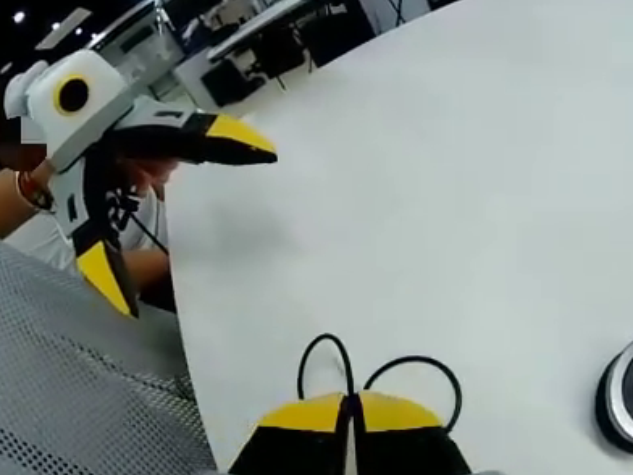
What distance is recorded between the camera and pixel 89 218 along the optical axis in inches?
6.74

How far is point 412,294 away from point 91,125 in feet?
0.752

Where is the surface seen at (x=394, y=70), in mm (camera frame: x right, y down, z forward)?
(88, -193, 354)

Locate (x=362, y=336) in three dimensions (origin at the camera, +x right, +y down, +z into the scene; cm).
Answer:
(2.1, 4.7, 15.7)

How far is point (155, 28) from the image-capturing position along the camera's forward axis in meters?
4.248

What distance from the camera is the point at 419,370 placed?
0.433 feet

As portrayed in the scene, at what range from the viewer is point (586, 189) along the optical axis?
143 millimetres

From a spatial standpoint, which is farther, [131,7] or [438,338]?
[131,7]

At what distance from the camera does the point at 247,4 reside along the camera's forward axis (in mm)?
3613

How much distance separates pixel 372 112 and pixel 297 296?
19.6cm

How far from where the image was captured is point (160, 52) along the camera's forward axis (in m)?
4.420

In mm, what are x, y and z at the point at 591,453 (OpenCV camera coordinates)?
(96, 78, 72)

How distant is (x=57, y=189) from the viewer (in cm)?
18.7

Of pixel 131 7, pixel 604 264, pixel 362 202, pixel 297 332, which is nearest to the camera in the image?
pixel 604 264

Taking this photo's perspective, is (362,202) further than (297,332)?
Yes

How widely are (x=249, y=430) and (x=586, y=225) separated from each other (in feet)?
0.645

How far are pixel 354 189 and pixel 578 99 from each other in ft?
0.633

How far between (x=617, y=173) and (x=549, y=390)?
0.435 ft

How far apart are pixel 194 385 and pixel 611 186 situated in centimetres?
26.6

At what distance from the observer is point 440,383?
0.405 feet

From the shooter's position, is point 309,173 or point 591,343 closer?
point 591,343

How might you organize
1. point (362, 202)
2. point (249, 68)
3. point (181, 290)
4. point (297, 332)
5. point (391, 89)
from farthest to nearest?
point (249, 68), point (391, 89), point (181, 290), point (362, 202), point (297, 332)

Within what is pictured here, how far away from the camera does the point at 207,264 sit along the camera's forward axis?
258 mm
